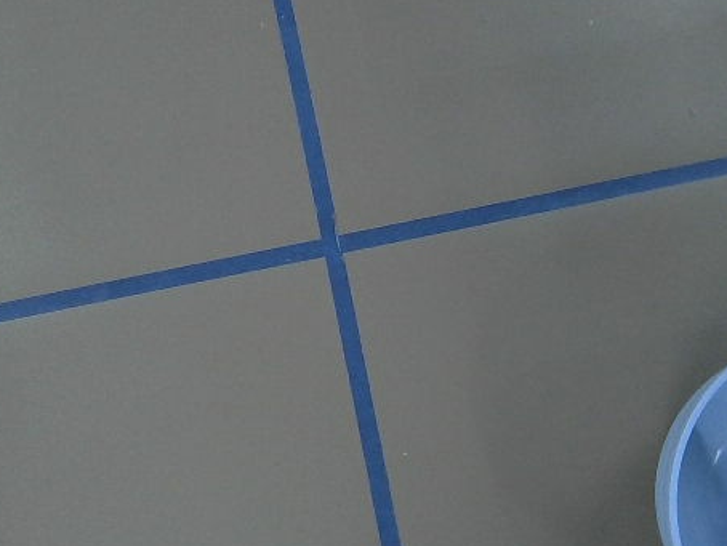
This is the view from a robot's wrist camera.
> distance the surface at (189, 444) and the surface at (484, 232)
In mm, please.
Approximately 189 millimeters
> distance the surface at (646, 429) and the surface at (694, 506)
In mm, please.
Approximately 43 millimeters
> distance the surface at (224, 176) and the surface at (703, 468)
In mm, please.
Approximately 289 millimeters
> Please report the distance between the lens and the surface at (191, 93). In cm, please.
Approximately 41 centimeters
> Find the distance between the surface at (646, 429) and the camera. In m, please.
Approximately 0.38 meters
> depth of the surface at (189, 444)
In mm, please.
Approximately 376 millimeters
